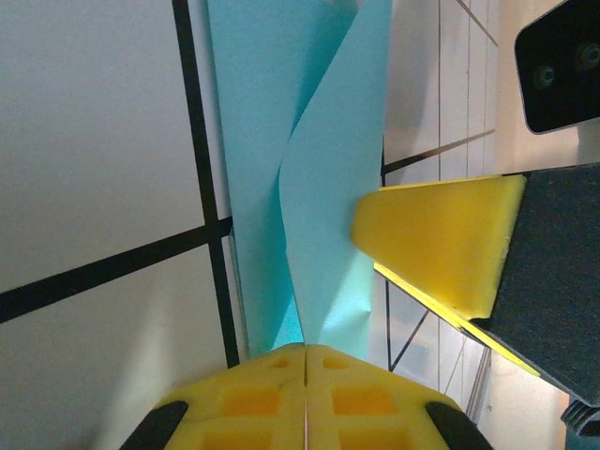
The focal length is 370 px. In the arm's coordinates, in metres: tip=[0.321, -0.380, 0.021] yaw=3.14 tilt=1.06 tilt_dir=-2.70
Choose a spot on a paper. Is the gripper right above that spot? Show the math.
Paper: at (328, 187)
Where the gripper would land: (269, 352)
Offset right in the picture ≈ 0.018 m
Offset up in the picture ≈ 0.044 m
Picture right, in the arm's axes = (cos(yaw), sin(yaw)) = (cos(3.14), sin(3.14)) = (-1.000, 0.002)
Picture up, in the arm's axes = (-sin(yaw), cos(yaw)) = (-0.002, -1.000)
Move = offset right · picture right + offset up · picture up = 0.018 · (-1.000, 0.002) + 0.044 · (-0.002, -1.000) = (-0.018, -0.044) m
New position = tip + move = (0.321, -0.380) + (-0.018, -0.044) = (0.303, -0.424) m
Distance to move = √((-0.018)² + (-0.044)²) = 0.048 m
Lined up (within 0.02 m)? 0.048 ≥ 0.02, so no
